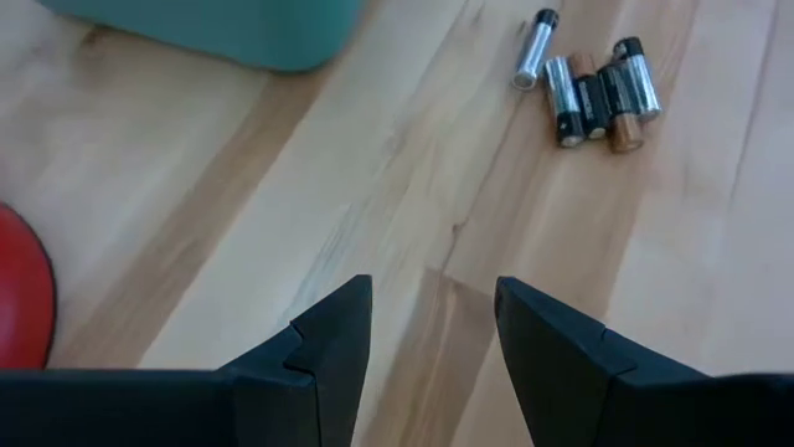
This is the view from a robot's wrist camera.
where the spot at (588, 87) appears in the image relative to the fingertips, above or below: above
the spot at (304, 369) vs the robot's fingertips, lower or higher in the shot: lower
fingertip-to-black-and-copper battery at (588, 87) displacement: 8.8 centimetres to the right, then 5.3 centimetres up, then 12.5 centimetres forward
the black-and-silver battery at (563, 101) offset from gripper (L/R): 7.3 centimetres to the right
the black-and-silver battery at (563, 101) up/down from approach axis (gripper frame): 4.6 centimetres up
